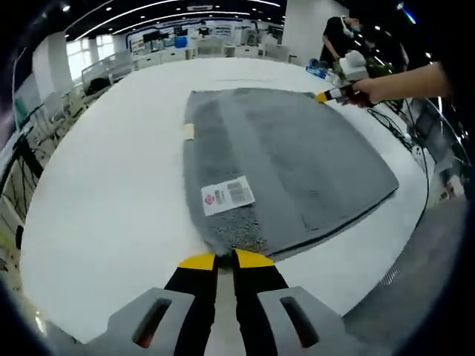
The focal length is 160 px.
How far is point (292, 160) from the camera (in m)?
0.182
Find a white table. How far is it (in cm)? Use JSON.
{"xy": [111, 200], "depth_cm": 14.6}
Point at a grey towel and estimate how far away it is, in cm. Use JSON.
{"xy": [297, 159], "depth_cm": 18.4}
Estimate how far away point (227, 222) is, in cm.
13.1
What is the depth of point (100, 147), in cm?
20.3
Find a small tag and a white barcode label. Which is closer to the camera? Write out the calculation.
Small tag: at (188, 131), depth: about 22.0 cm
White barcode label: at (228, 196), depth: about 14.7 cm
Depths: 14.7 < 22.0
Answer: white barcode label
